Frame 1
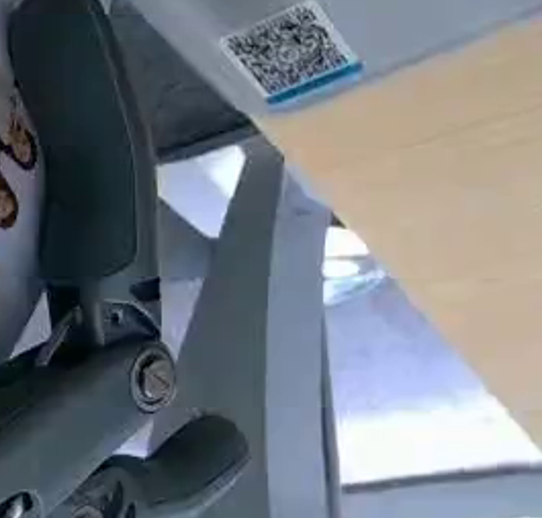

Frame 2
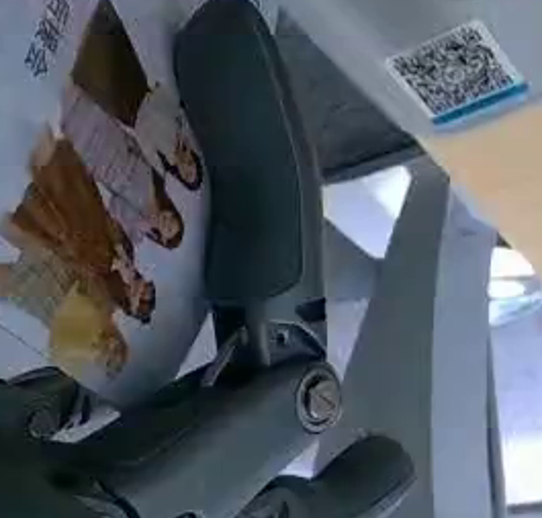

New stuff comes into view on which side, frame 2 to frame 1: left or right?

Right.

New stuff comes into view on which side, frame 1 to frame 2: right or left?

Left.

